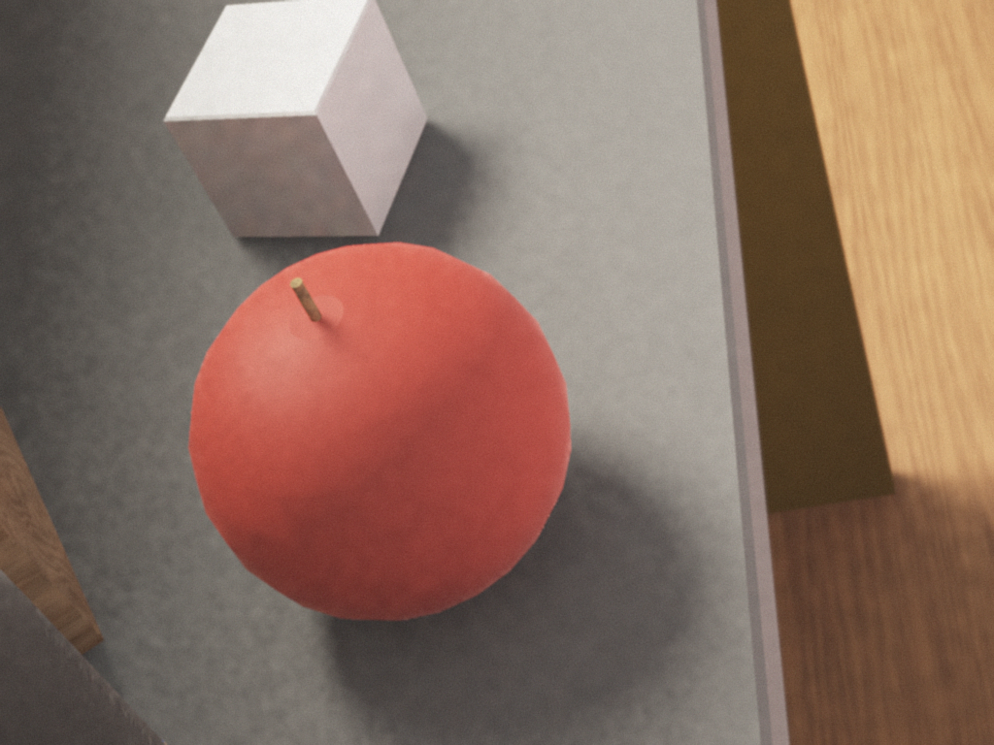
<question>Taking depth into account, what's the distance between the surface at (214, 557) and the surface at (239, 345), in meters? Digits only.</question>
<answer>0.081</answer>
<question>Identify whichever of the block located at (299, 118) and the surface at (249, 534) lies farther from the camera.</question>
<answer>block located at (299, 118)</answer>
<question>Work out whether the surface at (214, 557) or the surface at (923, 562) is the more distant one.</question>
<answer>surface at (923, 562)</answer>
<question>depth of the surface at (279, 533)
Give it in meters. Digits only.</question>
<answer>0.322</answer>
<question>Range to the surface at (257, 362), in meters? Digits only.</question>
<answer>0.325</answer>
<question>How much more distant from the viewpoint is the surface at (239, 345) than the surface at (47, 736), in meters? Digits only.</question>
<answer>0.198</answer>
